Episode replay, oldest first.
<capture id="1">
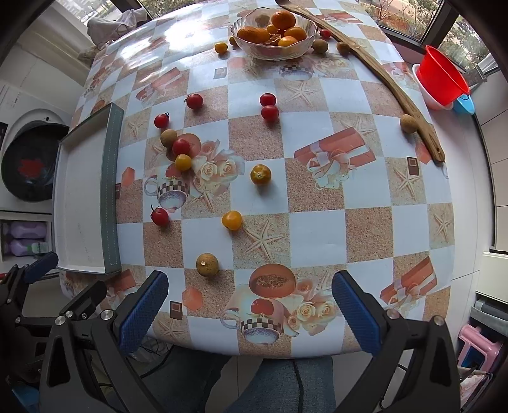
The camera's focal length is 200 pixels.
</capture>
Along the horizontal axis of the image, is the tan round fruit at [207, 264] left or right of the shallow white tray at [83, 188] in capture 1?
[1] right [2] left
[1] right
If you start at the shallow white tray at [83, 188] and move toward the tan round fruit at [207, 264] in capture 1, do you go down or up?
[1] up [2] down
[2] down
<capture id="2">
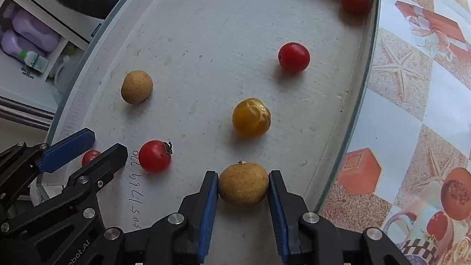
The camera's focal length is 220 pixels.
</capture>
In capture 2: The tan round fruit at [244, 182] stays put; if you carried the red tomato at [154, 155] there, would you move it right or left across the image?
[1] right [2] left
[1] right
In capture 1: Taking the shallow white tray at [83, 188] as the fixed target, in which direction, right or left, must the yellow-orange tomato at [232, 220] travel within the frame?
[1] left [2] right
[1] left
